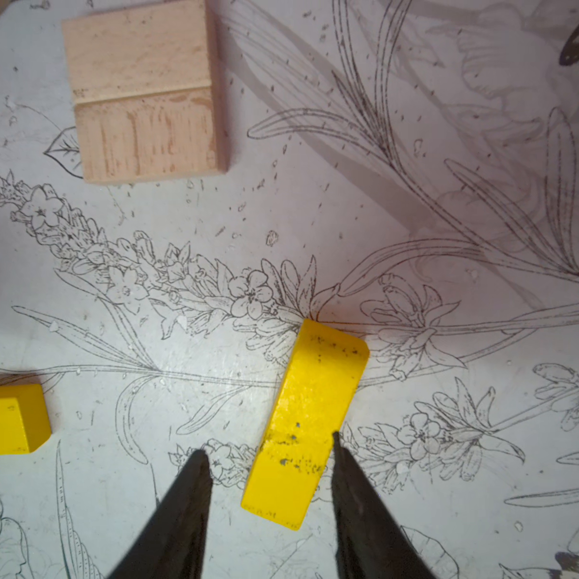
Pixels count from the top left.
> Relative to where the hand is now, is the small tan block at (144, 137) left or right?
left
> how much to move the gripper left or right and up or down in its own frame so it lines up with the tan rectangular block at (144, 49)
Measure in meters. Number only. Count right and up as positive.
[-0.051, 0.107]
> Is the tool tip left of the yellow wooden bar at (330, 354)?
yep
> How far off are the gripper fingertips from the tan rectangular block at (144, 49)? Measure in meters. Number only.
0.148
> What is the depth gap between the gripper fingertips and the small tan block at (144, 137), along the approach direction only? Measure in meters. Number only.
0.080
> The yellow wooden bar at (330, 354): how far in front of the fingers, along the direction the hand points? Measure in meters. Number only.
0.048
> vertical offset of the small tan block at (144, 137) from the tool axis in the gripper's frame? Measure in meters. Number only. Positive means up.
0.078
